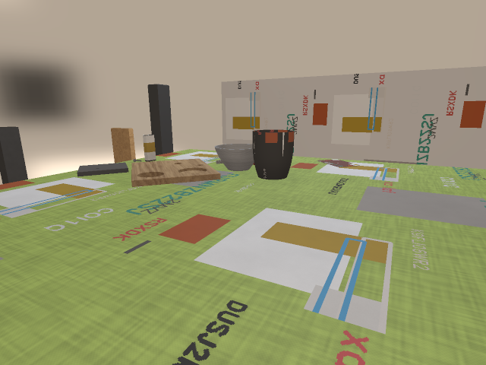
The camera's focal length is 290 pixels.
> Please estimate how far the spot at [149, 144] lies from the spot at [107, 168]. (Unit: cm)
13.8
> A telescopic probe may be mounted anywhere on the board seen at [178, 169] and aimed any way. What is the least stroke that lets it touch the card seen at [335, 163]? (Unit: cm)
25.7
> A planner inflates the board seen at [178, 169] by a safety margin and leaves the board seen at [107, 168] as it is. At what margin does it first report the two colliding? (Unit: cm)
0.6
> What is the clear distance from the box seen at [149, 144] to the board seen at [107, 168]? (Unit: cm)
6.2
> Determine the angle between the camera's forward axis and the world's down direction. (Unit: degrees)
76
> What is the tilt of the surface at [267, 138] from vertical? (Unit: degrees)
0
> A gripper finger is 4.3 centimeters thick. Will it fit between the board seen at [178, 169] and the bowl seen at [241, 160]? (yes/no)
no
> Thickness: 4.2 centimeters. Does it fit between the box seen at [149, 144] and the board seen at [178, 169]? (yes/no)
yes
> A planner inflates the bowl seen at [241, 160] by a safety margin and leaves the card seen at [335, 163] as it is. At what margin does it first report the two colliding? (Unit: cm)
15.9
